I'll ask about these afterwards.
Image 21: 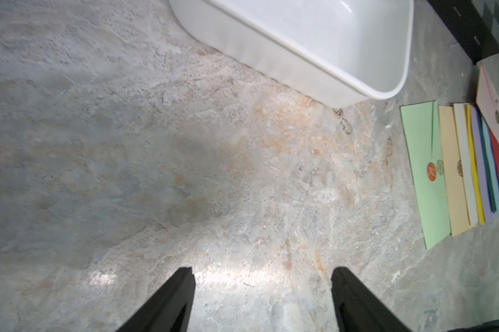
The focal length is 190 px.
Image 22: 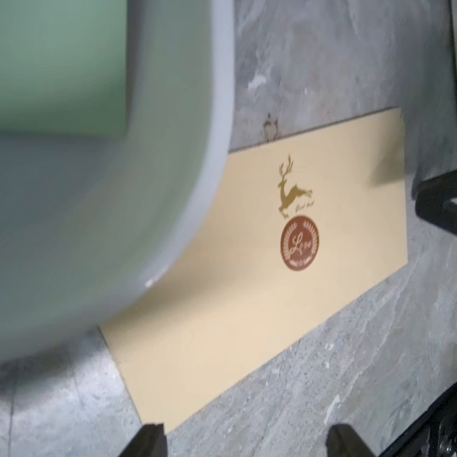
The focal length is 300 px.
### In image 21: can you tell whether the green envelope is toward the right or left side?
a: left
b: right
b

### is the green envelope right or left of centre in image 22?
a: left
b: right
a

